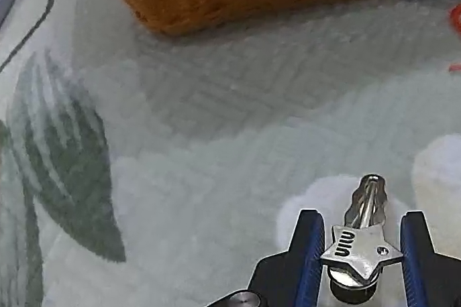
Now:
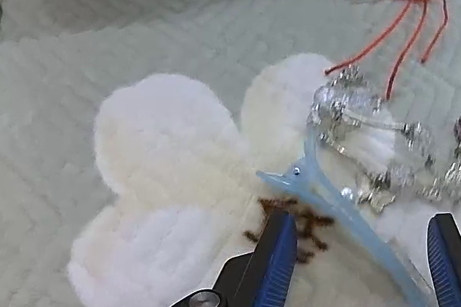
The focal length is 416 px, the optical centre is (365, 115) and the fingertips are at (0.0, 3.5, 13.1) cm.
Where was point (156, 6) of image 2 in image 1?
[285, 102]
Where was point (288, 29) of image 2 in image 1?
[425, 111]
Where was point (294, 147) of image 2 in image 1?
out of view
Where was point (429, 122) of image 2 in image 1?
out of view
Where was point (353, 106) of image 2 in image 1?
out of view
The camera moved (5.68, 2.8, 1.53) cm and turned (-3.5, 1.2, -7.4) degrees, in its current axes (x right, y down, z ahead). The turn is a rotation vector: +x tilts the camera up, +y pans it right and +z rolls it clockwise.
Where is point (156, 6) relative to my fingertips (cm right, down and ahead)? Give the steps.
Match in image 1: (285, 102)
Lens distortion: too large to triangulate
Estimated depth ≈ 16.4 cm
Right of the camera ≈ -9.3 cm
Down from the camera ≈ -4.9 cm
Offset = (right, down, depth) - fingertips = (-9.3, -4.9, 16.4) - (0.0, 3.5, 13.1) = (-9.3, -8.4, 3.3) cm
Between the fingers? no
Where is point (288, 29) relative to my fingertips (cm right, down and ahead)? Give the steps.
Match in image 1: (425, 111)
Lens distortion: small
Corrected for the turn = (425, 111) rotated by (3.5, -1.2, 7.4) degrees = (418, 93)
Shift in x = 418 - 288 = 130 px
Pixels from centre = 418 - 365 = 53 px
Depth = (focal length × move right - pixels from centre × move ahead) / shift = (416 × 5.68 - 53 × 1.53) / 130 = (2362.88 - 81.09) / 130 = 2281.79 / 130 = 17.6 cm
Right of the camera ≈ -3.3 cm
Down from the camera ≈ -3.8 cm
Offset = (right, down, depth) - fingertips = (-3.3, -3.8, 17.6) - (0.0, 3.5, 13.1) = (-3.3, -7.3, 4.5) cm
Between the fingers? no
